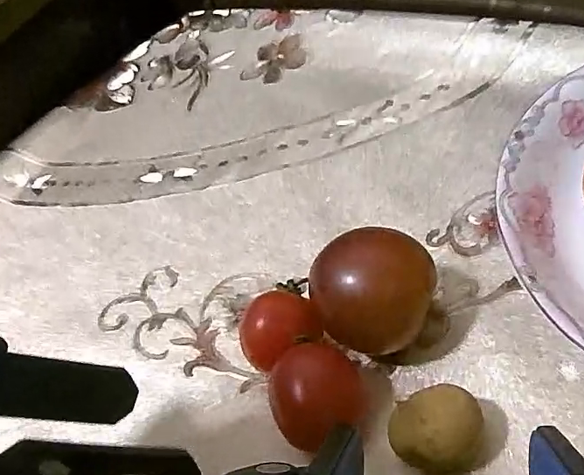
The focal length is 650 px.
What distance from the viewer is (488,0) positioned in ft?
1.046

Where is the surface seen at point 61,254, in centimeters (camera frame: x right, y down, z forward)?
(-12.0, 0.7, 32.0)

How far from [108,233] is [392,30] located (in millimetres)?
187

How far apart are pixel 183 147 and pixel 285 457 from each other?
0.638ft

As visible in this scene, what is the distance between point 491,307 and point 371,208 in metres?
0.074

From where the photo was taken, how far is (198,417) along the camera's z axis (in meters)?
0.227

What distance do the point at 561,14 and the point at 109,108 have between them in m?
0.276

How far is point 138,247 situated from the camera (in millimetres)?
303

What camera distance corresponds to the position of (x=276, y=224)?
28.2cm

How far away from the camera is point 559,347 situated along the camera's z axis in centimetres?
19.4

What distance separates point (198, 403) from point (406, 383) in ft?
0.255

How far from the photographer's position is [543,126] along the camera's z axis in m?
0.223

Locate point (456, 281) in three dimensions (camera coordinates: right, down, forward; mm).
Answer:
(59, 16, 229)

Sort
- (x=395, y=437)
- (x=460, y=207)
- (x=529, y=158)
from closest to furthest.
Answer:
(x=395, y=437) < (x=529, y=158) < (x=460, y=207)

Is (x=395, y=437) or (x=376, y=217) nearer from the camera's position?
(x=395, y=437)

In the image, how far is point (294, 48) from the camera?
37.4 centimetres

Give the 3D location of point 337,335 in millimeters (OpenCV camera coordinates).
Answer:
(14, 31, 207)

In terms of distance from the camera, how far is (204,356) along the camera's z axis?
0.805 ft

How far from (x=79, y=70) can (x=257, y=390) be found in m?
0.318

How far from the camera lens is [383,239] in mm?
206

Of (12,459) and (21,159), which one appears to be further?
(21,159)

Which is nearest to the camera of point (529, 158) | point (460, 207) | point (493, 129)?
point (529, 158)

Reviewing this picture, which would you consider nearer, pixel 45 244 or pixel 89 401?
pixel 89 401
